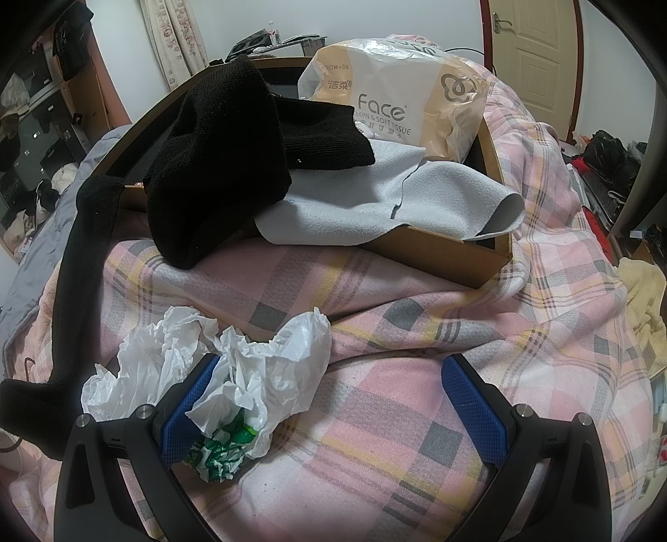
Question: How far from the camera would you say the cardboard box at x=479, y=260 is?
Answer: 9.4 centimetres.

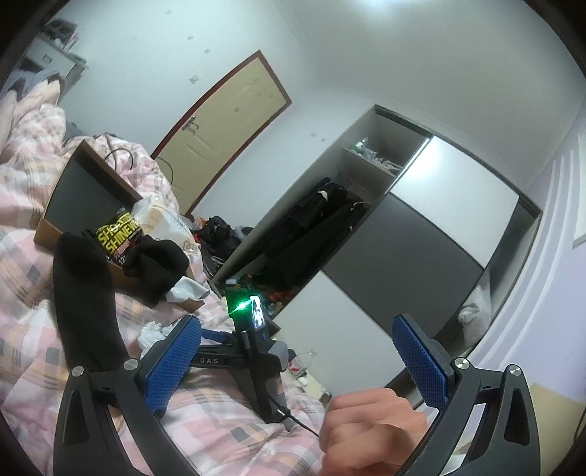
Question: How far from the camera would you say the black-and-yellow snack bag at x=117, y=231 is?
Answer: 22.8 centimetres.

